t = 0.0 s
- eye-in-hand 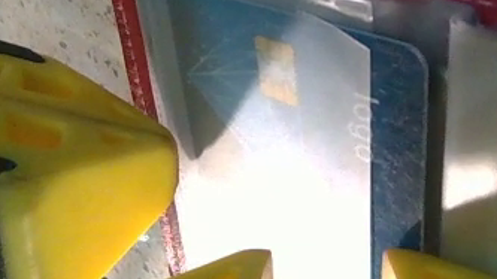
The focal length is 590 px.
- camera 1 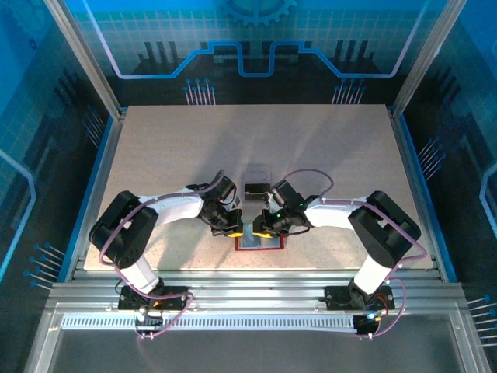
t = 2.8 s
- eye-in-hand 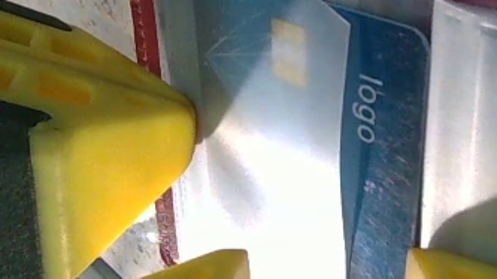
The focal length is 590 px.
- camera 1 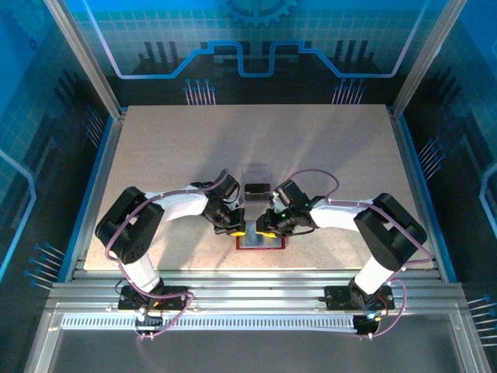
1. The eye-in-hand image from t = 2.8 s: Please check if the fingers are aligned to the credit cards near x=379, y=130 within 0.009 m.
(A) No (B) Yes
(A) No
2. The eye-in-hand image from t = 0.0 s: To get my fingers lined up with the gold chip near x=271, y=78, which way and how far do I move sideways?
0.009 m left.
